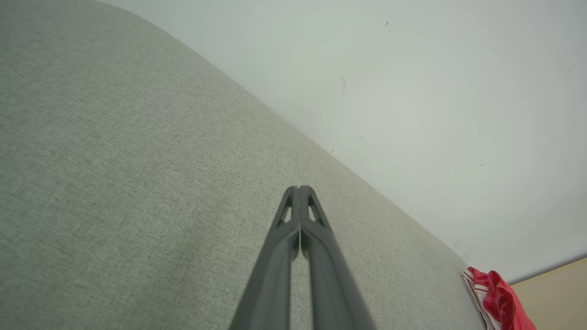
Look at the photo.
<question>What's the camera depth reading for the spot at pixel x=155, y=197, in centimeters? Tell me briefly.</question>
<answer>That's 15.2 cm.</answer>
<question>Tell me how far it is between the spot at pixel x=52, y=188 and the spot at pixel x=537, y=32. (in centimeters) Tell me briefly.</question>
<answer>The distance is about 76.6 cm.</answer>
<question>What distance is the spot at pixel x=52, y=188 from the camera at, in centimeters? Tell me briefly.</question>
<answer>Approximately 12.1 cm.</answer>
<question>What is the depth separation between the spot at pixel x=128, y=64 and the spot at pixel x=501, y=191, the farther of the two, in centimeters? Tell me briefly.</question>
<answer>It's 43.4 cm farther away.</answer>
<question>Give me the direct distance from the spot at pixel x=501, y=191 to the spot at pixel x=155, y=197. (in centimeters) Tell me briefly.</question>
<answer>Just about 88.4 cm.</answer>
<question>Tell me: the spot at pixel x=162, y=75 or the spot at pixel x=537, y=32, which is nearer the camera? Tell me briefly.</question>
<answer>The nearer one is the spot at pixel x=162, y=75.</answer>
<question>distance from camera to the spot at pixel x=400, y=264, in centimeters? Tell me briefly.</question>
<answer>That's 26.7 cm.</answer>
